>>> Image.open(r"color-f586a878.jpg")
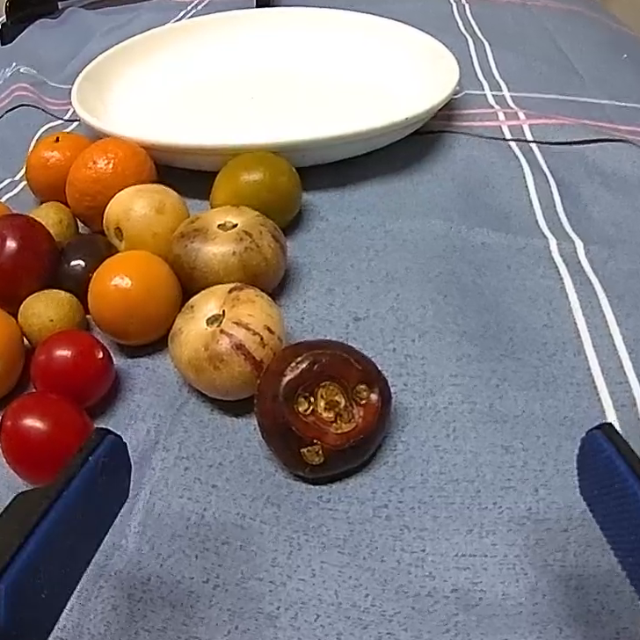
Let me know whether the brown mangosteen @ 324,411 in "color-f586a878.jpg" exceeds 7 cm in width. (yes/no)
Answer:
no
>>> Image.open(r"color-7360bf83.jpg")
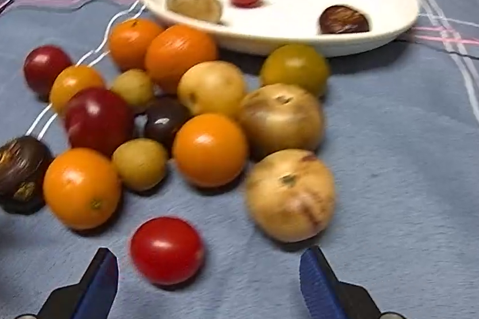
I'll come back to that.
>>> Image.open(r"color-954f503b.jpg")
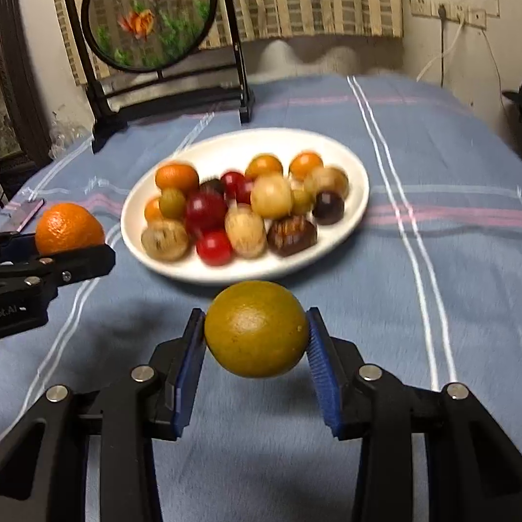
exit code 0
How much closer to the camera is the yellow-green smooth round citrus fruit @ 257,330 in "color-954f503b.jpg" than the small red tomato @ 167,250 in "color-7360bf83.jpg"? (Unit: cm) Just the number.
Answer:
3.2
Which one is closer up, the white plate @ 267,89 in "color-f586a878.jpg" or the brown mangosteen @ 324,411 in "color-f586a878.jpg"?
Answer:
brown mangosteen
